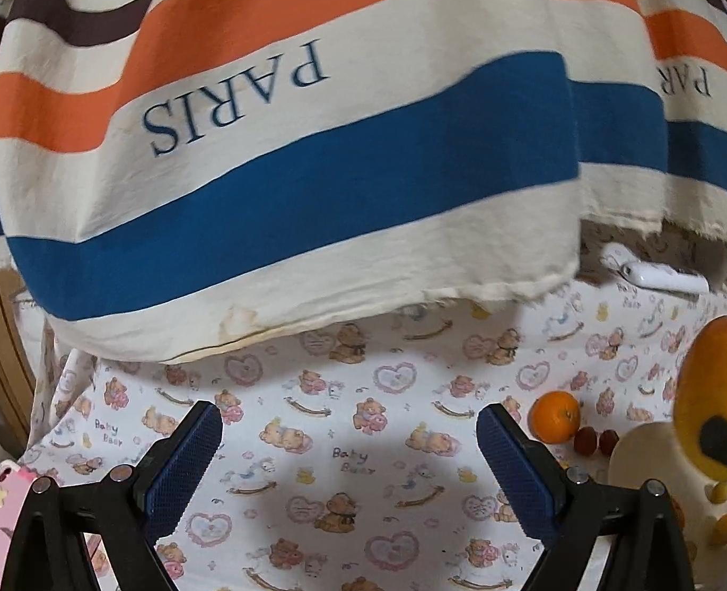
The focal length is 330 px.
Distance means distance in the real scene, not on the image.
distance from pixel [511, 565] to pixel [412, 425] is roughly 15.5 cm
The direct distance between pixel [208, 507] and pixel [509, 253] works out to 26.2 cm.
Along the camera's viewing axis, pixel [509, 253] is 13.6 cm out.
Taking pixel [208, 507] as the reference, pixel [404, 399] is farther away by 8.7 cm.
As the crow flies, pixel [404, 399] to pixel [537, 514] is 22.0 cm.
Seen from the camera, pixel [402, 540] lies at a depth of 17.4 cm.
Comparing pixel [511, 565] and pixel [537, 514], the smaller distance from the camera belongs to pixel [537, 514].
